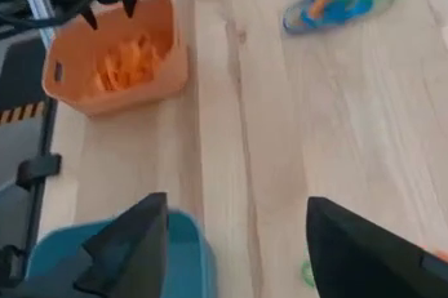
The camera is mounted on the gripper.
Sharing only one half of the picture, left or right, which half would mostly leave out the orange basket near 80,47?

right

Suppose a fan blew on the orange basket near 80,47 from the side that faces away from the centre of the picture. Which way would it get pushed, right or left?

right

